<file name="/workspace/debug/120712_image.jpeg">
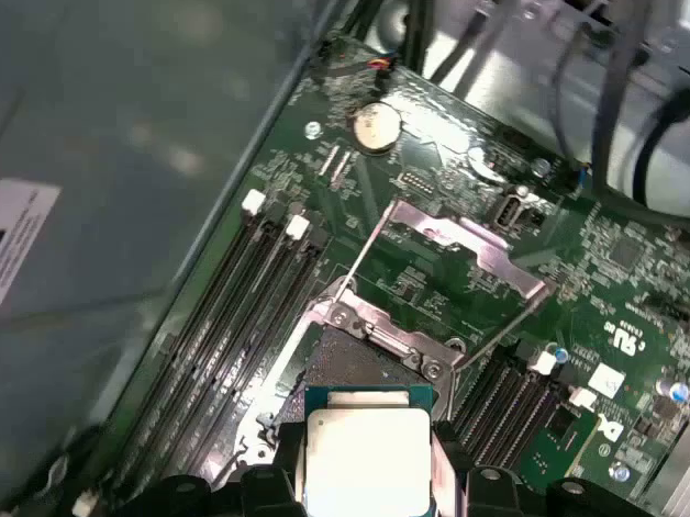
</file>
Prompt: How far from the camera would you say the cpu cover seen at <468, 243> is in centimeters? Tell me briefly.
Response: Roughly 19.4 cm from the viewpoint.

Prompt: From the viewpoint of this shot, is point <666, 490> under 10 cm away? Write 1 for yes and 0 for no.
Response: 0

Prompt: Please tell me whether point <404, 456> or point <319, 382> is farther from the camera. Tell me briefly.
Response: I'd go with point <319, 382>.

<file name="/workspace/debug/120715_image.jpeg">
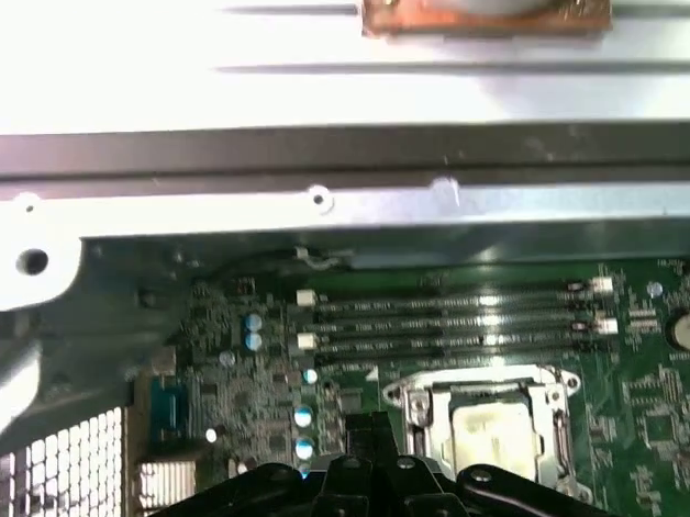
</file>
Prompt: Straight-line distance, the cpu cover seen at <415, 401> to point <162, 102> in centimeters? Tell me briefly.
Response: It comes to 21.8 cm.

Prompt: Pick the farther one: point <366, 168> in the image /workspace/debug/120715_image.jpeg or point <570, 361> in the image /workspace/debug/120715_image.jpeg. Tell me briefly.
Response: Point <570, 361> in the image /workspace/debug/120715_image.jpeg lies farther out.

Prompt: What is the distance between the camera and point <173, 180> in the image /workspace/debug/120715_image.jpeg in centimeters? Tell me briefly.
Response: 7.7 cm, roughly.

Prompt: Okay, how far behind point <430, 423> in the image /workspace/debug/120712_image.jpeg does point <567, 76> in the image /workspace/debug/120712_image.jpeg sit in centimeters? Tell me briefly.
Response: Close to 4.4 cm.

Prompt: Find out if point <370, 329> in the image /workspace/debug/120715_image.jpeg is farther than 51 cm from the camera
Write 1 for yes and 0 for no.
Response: 0

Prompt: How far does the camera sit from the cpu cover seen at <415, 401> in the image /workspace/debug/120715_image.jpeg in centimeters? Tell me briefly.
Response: The depth is 21.4 cm.

